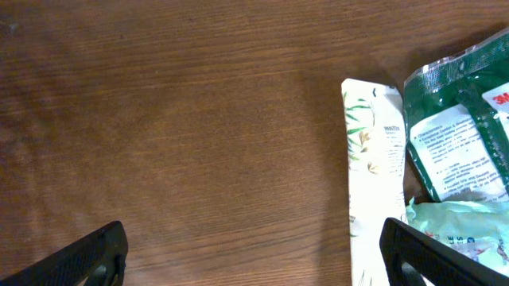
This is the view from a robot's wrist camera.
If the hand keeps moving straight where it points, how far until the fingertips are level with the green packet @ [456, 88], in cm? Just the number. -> 15.0
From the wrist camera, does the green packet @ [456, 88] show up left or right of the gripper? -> right
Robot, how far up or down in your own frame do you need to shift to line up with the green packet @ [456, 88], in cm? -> up: 1.7
